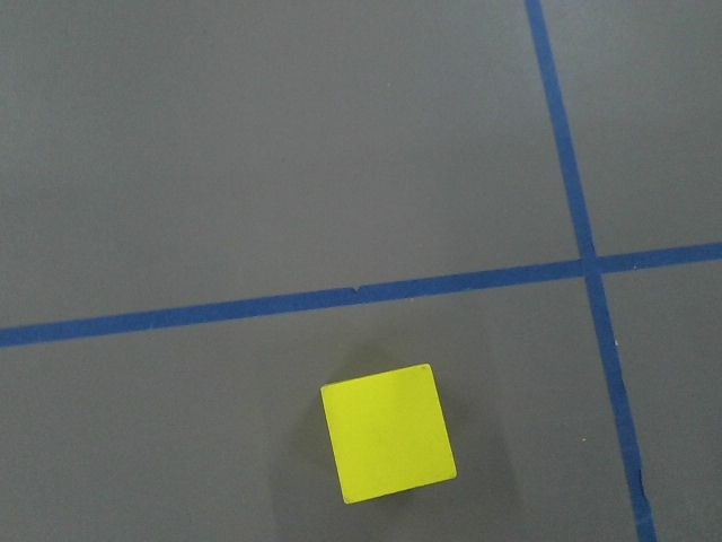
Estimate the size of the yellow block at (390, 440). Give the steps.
Actual size ≈ 4.6 cm
Endpoints: (376, 374), (401, 491)
Apparent size = √((401 − 376)² + (491 − 374)²) = 120 px
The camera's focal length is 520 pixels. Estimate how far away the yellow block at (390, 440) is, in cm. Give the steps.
Depth = focal length × actual size / apparent size = 520 × 4.6 / 120 = 19.9 cm
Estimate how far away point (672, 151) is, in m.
0.26
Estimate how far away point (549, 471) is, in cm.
24.3
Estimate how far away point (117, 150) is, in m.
0.25
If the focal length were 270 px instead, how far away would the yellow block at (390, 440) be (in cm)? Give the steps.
Depth = focal length × actual size / apparent size = 270 × 4.6 / 120 = 10.3 cm
